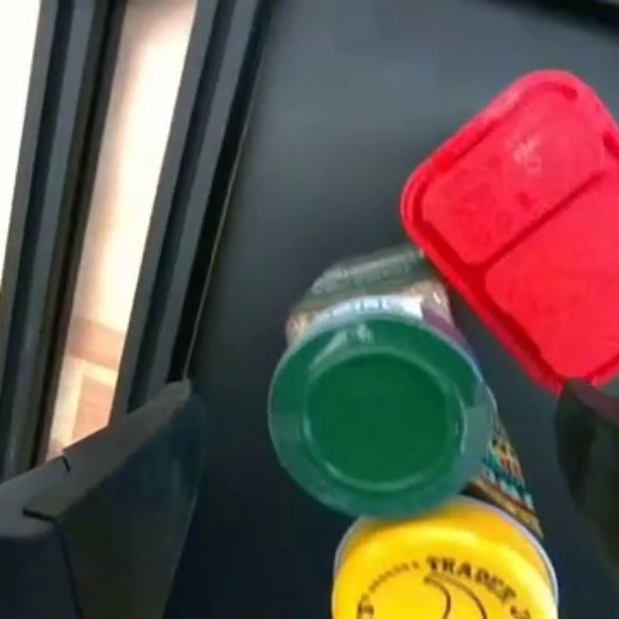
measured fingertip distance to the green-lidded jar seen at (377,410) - 0.1 cm
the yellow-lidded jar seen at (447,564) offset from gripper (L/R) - 1.5 cm right
